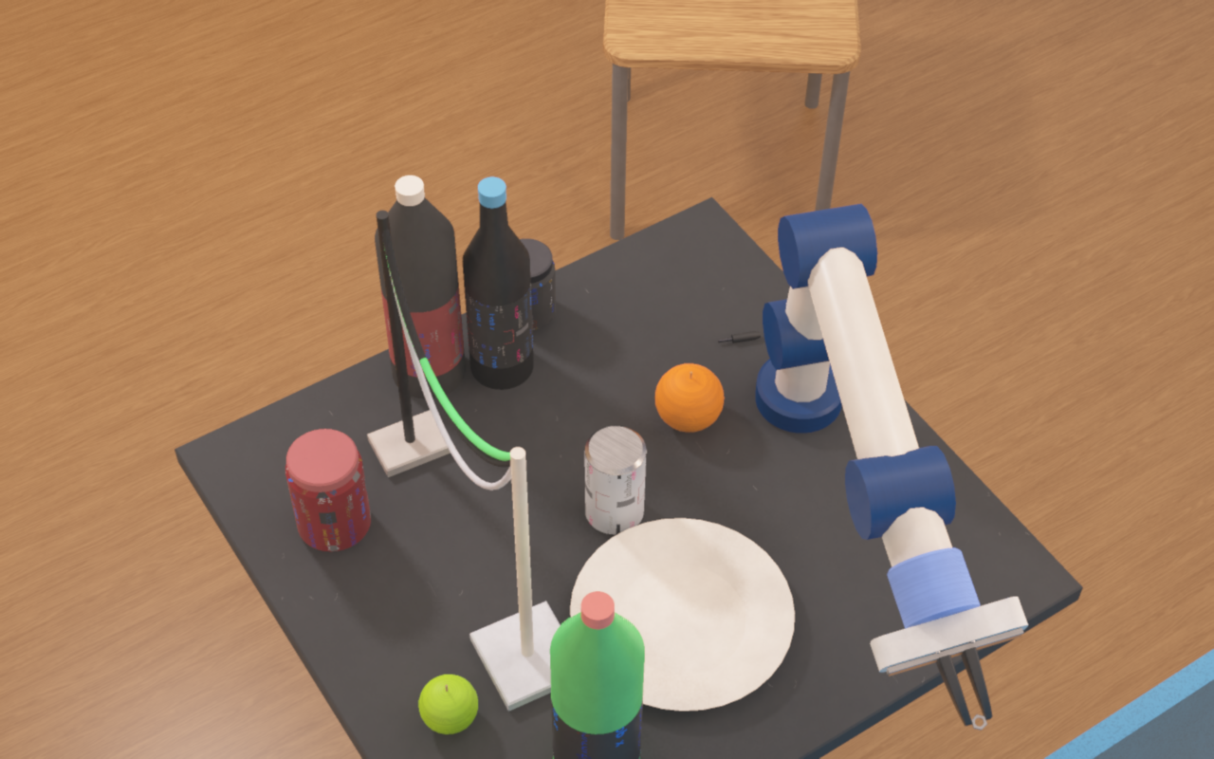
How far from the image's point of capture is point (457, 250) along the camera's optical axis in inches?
136.38

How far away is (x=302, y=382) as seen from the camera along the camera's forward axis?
3.262 meters

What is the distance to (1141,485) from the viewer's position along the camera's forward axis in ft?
10.288

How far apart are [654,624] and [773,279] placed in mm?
528

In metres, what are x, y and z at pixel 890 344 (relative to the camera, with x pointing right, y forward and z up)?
(0.511, 3.328, 0.062)

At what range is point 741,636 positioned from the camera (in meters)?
1.974

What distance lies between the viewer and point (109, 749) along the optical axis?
2.808 m

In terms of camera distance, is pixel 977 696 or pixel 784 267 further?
pixel 784 267

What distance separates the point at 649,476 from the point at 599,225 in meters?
1.458

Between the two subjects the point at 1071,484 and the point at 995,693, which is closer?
the point at 995,693

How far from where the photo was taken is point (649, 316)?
226.2cm

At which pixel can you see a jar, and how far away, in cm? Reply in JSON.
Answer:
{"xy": [328, 490], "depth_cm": 195.2}

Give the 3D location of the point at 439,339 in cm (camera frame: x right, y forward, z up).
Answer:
(-19.1, 210.2, 4.6)

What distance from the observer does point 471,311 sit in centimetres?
209.9

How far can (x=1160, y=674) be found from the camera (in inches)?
114.40

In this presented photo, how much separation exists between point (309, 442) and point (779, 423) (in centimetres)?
54.5

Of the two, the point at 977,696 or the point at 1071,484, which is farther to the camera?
the point at 1071,484

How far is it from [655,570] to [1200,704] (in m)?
0.692
